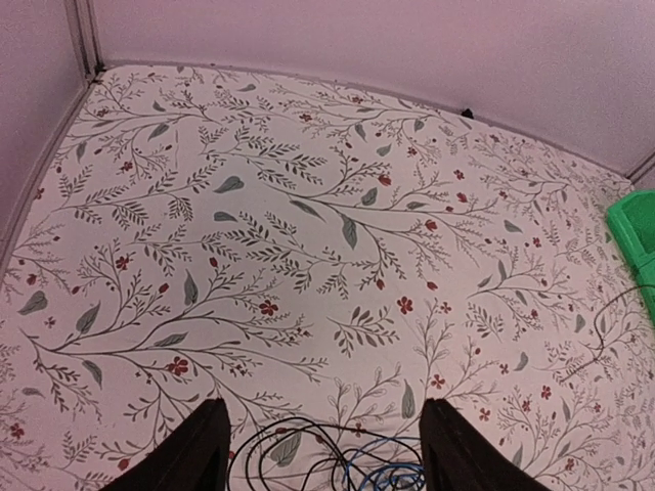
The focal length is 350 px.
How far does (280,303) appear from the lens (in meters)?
0.29

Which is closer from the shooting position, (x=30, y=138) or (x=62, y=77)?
(x=30, y=138)

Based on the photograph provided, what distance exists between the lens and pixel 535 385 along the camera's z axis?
30.7 centimetres

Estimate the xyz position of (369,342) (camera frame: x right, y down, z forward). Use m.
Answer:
(0.040, 0.089, 0.295)

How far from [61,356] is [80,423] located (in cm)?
5.8

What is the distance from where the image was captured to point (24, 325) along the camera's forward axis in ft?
0.73

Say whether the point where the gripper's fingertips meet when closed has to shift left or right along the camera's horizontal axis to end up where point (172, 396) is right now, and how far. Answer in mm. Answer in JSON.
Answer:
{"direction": "left", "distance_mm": 118}

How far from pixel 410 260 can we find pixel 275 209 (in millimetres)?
145

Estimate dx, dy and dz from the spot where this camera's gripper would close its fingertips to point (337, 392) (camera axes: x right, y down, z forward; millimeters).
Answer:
(10, 72, 174)

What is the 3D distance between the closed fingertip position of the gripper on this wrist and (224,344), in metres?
0.19

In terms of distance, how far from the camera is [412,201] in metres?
0.39

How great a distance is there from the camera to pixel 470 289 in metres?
0.35

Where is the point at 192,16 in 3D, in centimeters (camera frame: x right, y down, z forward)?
(-18.1, -30.8, 38.9)

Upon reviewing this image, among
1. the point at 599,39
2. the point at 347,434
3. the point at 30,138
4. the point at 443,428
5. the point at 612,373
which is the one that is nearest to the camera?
the point at 443,428

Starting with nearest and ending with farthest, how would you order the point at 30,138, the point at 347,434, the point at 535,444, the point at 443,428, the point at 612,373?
the point at 443,428 < the point at 347,434 < the point at 535,444 < the point at 30,138 < the point at 612,373

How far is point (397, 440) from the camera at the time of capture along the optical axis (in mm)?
256

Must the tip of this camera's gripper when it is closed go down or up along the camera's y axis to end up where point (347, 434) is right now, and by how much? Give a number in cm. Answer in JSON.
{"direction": "down", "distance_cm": 10.4}

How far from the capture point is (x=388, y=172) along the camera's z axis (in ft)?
1.32

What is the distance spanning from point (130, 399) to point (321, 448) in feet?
0.51

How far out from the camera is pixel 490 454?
0.198 ft

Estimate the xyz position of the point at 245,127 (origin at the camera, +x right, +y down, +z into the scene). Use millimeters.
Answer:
(-93, -133, 387)

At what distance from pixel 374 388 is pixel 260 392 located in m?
0.10

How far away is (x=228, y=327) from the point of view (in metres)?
0.27

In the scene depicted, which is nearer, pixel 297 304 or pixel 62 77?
pixel 297 304

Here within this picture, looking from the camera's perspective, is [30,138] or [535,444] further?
[30,138]

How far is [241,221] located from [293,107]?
0.605 feet

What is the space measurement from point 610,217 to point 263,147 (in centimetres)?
58.0
